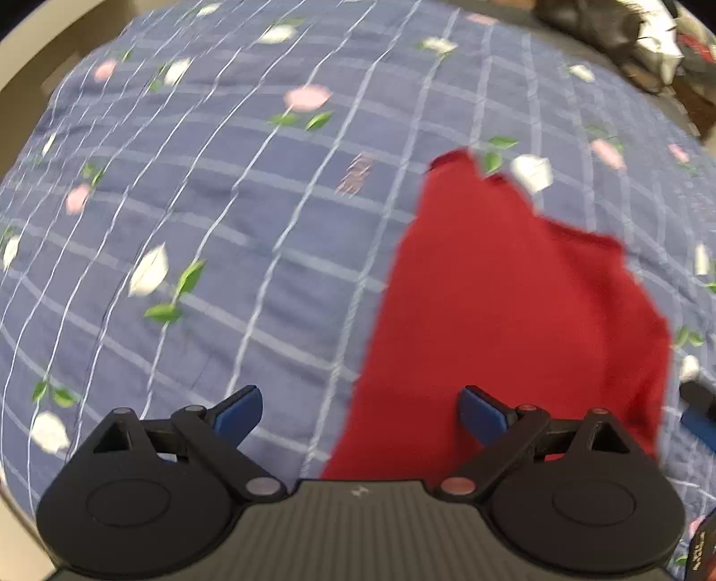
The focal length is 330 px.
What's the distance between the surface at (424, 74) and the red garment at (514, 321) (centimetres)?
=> 31.2 centimetres.
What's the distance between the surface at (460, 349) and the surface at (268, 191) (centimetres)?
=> 20.4 centimetres.
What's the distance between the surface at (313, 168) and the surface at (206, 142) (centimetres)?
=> 13.4 centimetres.
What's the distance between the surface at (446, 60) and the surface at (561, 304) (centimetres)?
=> 34.6 centimetres.
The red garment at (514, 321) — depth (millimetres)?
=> 208 millimetres.
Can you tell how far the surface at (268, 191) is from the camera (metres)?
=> 0.270 metres.
